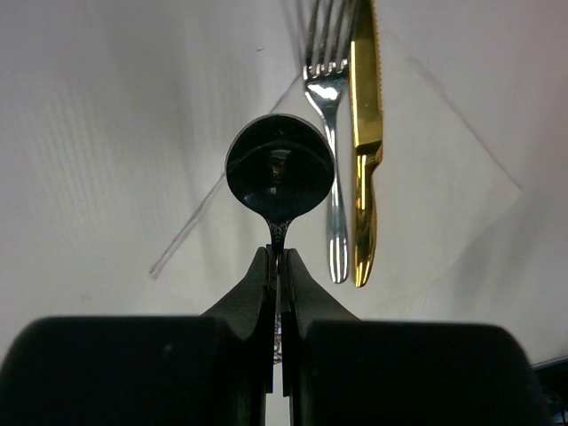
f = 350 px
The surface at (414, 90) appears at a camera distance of 8.2 in.
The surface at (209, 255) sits 9.0 in from the camera.
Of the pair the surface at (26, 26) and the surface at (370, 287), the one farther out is the surface at (370, 287).
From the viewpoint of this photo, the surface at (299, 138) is 4.6 in away.
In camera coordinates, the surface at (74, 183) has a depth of 7.3 in.
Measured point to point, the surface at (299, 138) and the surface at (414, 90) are 5.0 in apart.
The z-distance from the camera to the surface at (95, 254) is 8.2 in.
